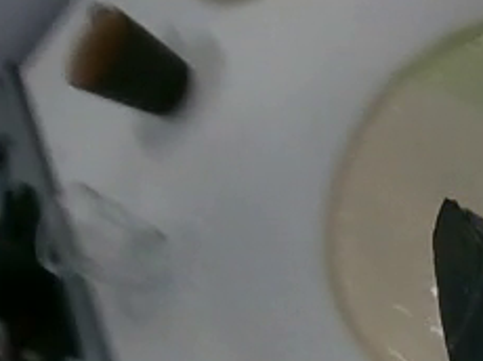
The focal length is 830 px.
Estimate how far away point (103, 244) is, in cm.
56.2
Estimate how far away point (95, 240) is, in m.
0.563
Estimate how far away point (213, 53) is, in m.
0.649
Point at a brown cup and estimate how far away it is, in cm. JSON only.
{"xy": [124, 61], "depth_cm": 60.4}
